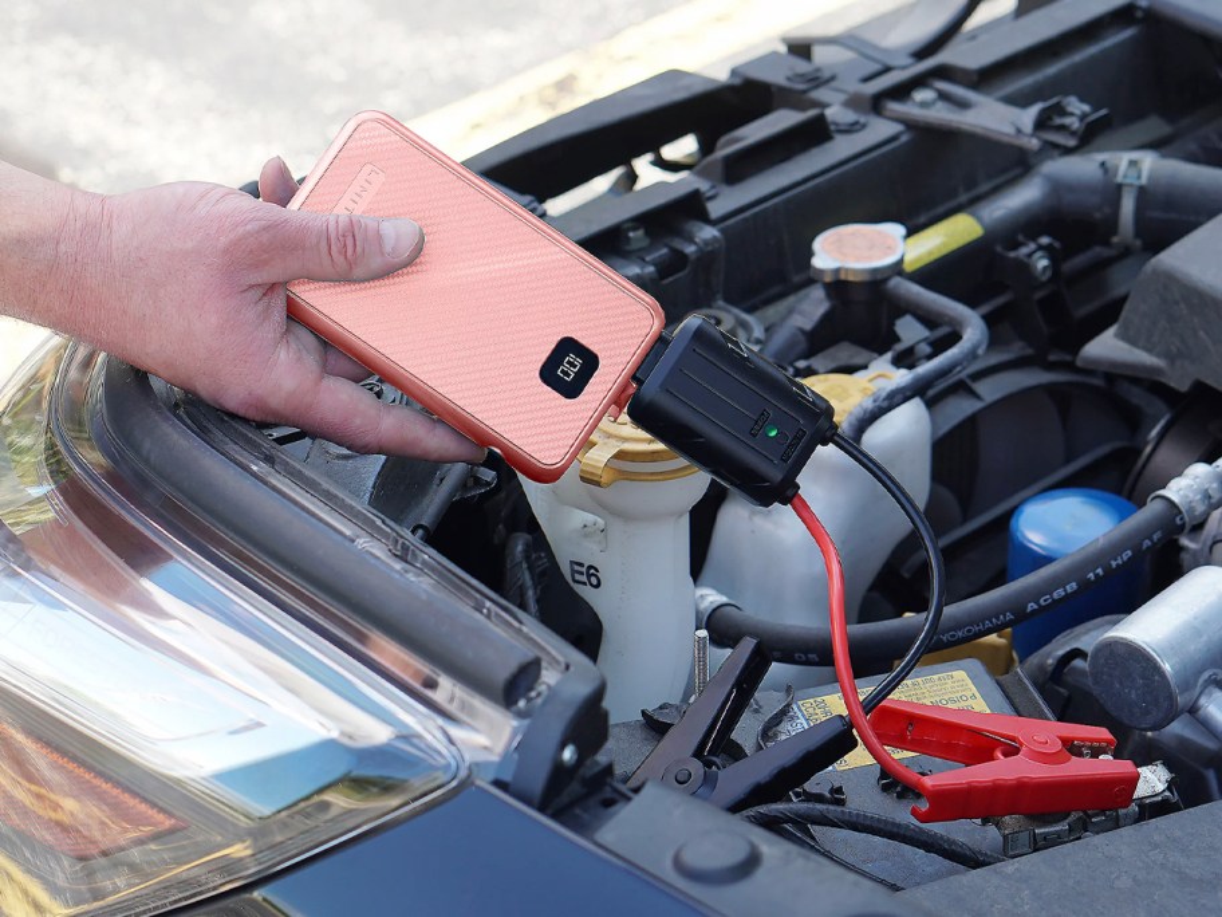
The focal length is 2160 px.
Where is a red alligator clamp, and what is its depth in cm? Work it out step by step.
Location: (1006, 763)
Opposite edges: (878, 736), (1135, 784)
Size in pixels = √((1135 - 878)² + (784 - 736)²) = 261 px
Actual size ≈ 12.8 cm
Depth = focal length · actual size / size in pixels = 2160 · 12.8 / 261 = 105.9 cm
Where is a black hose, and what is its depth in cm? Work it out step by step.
Location: (966, 612)
Opposite edges: (721, 644), (1183, 527)
Size in pixels = √((1183 - 721)² + (644 - 527)²) = 477 px
Actual size ≈ 26.2 cm
Depth = focal length · actual size / size in pixels = 2160 · 26.2 / 477 = 118.6 cm
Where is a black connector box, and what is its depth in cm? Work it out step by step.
Location: (730, 410)
Opposite edges: (647, 359), (805, 461)
Size in pixels = √((805 - 647)² + (461 - 359)²) = 188 px
Actual size ≈ 9.1 cm
Depth = focal length · actual size / size in pixels = 2160 · 9.1 / 188 = 104.6 cm
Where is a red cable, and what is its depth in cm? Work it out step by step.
Location: (843, 649)
Opposite edges: (800, 494), (902, 783)
Size in pixels = √((902 - 800)² + (783 - 494)²) = 306 px
Actual size ≈ 14.6 cm
Depth = focal length · actual size / size in pixels = 2160 · 14.6 / 306 = 103.1 cm
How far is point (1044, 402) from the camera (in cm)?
149.2
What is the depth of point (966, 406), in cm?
143.7
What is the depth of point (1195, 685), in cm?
105.3
